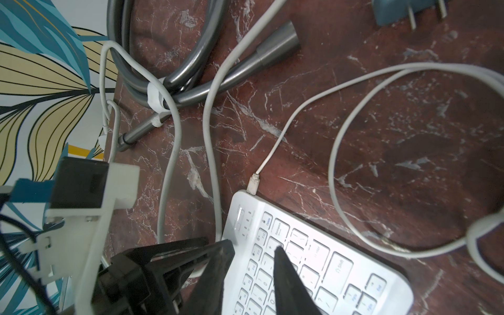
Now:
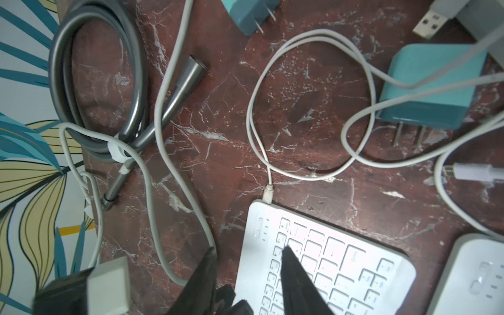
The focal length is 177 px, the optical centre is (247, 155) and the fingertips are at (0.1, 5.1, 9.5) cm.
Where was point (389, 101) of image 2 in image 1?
out of view
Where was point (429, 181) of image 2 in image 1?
out of view
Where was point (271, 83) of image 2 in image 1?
[381, 99]
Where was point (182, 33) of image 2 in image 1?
out of view
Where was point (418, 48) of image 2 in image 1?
out of view
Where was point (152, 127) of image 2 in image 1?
[206, 88]
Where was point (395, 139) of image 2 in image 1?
out of view
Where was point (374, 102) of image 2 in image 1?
out of view
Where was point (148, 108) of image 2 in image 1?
[206, 65]
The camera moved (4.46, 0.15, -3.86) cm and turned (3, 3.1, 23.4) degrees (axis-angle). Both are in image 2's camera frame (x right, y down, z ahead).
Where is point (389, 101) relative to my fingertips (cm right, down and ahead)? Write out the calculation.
Match in image 1: out of view, so can't triangulate
Depth ≈ 11.5 cm
Right of the camera ≈ 9.3 cm
Down from the camera ≈ -3.2 cm
Offset = (right, down, depth) - fingertips = (9.3, -3.2, 11.5) - (0.1, 5.1, 9.5) = (9.2, -8.3, 2.0) cm
Would closing now pinch that exact spot? no
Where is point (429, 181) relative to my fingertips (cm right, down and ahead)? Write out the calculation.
Match in image 1: out of view, so can't triangulate
Depth ≈ 13.6 cm
Right of the camera ≈ 14.1 cm
Down from the camera ≈ 1.9 cm
Offset = (right, down, depth) - fingertips = (14.1, 1.9, 13.6) - (0.1, 5.1, 9.5) = (14.0, -3.2, 4.1) cm
Would closing now pinch that exact spot? no
